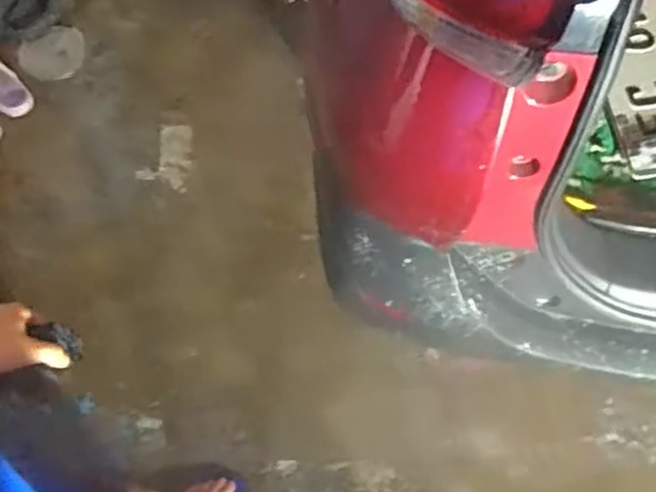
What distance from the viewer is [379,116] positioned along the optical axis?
2.497 ft

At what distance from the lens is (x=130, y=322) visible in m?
1.59

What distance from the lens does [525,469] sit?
1475 millimetres

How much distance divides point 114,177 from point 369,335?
2.318 feet

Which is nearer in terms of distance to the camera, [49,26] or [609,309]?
[609,309]

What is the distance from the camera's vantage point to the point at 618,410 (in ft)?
4.78

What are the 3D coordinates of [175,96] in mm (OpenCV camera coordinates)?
(-397, -388, 1827)

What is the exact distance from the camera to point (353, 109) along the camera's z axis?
0.79 metres

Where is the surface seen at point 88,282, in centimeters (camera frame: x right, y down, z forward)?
(-56.6, 8.6, 166.6)

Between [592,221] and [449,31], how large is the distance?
0.44 metres

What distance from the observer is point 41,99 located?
171.4cm

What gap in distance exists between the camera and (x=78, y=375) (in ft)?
4.99

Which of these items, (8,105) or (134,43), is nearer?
(8,105)

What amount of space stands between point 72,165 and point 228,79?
0.45 meters

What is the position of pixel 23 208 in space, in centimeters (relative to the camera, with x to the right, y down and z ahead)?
(-70.8, -8.7, 164.1)

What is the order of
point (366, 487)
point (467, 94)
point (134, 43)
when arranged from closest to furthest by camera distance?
point (467, 94) < point (366, 487) < point (134, 43)

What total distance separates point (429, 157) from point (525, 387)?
33.04 inches

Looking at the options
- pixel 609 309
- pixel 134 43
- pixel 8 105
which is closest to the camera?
pixel 609 309

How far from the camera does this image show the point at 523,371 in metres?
1.52

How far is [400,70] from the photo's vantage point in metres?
0.70

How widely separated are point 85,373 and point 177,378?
7.73 inches

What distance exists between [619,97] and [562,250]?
0.879 ft
